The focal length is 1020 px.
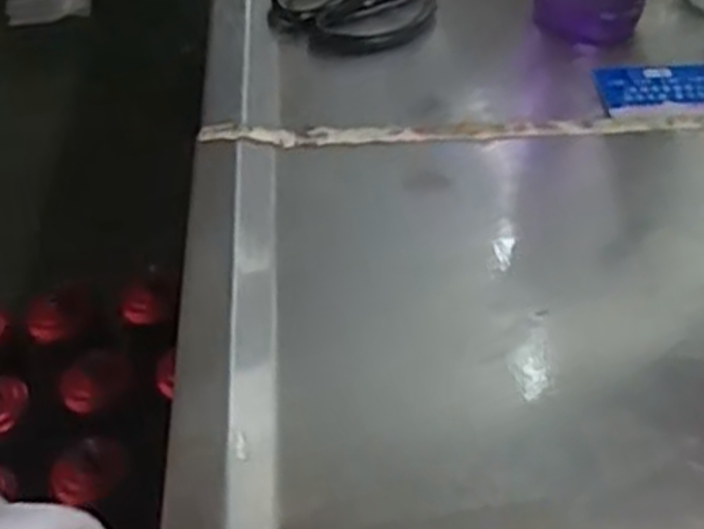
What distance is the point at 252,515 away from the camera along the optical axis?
1.302 feet

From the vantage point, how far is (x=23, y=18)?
6.935 feet

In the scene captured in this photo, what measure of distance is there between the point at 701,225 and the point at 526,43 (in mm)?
168

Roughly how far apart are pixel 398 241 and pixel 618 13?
23.2 centimetres

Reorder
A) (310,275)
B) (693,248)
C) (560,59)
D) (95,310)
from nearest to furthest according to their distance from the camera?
(310,275)
(693,248)
(560,59)
(95,310)

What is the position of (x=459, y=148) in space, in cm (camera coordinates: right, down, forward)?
(6.1, -6.6, 57.3)

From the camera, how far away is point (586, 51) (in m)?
0.640

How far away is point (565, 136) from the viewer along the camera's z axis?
58.1cm

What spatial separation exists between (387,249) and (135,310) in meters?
0.595

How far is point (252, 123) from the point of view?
0.581 meters

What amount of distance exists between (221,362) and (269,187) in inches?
5.01

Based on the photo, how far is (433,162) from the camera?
566 millimetres

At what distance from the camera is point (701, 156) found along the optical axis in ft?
1.917

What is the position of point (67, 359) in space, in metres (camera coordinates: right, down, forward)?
(-0.271, 0.090, 0.986)

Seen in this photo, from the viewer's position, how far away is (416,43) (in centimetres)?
65.2

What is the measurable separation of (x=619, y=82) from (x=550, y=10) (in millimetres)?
75

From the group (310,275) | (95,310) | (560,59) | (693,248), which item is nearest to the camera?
(310,275)

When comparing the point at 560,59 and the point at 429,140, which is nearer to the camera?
the point at 429,140

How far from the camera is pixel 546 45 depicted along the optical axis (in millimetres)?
652

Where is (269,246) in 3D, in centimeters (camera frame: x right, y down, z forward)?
(-4.0, -0.9, 50.5)

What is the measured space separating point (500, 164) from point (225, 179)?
15.2 cm

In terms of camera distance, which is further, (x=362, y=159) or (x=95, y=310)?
(x=95, y=310)
